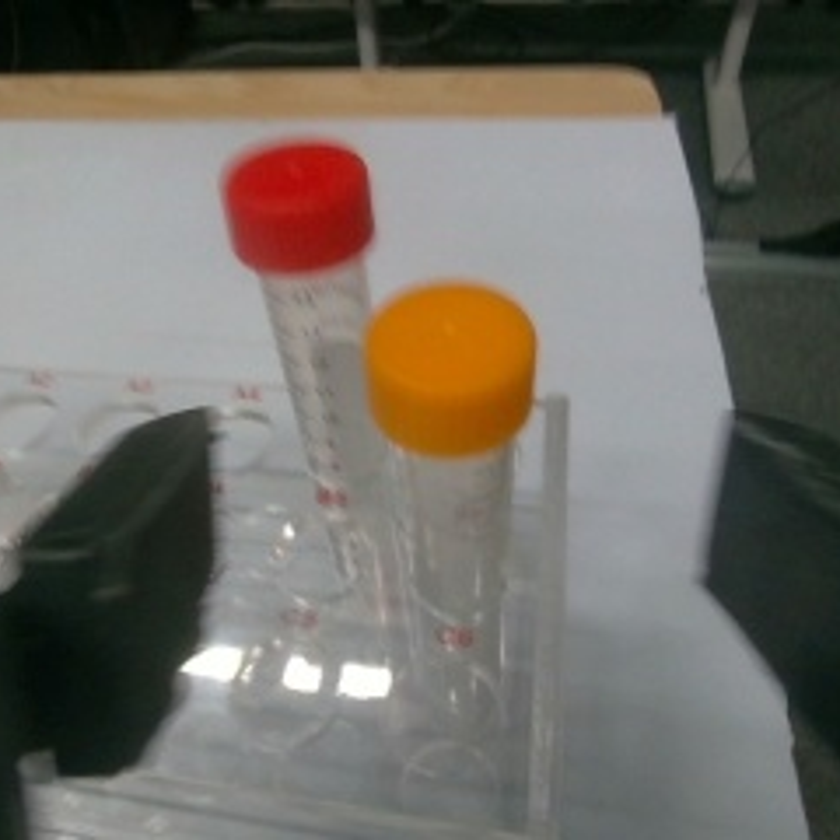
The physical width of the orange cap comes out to 1.9 centimeters.
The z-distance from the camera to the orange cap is 9.1 centimeters.
